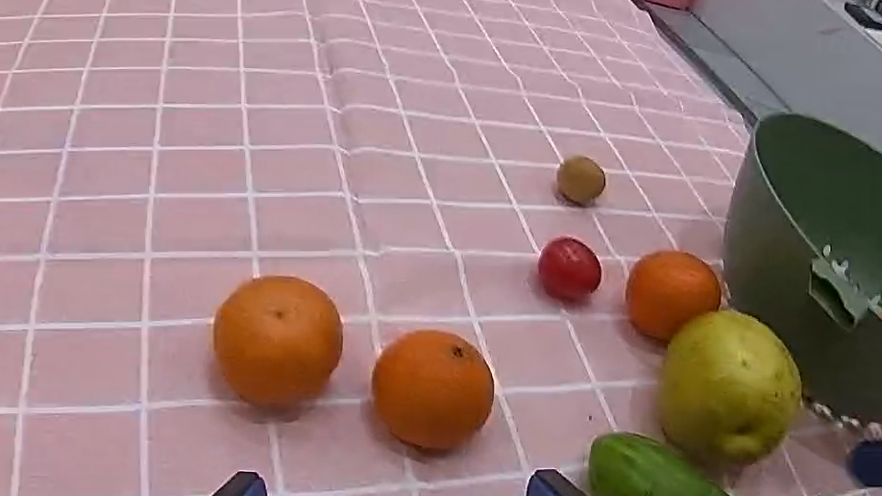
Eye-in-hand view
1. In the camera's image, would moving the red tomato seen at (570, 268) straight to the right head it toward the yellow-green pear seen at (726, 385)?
yes
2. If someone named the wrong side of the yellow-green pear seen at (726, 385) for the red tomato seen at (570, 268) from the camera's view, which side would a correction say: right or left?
left
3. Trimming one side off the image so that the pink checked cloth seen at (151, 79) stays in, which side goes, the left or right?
right
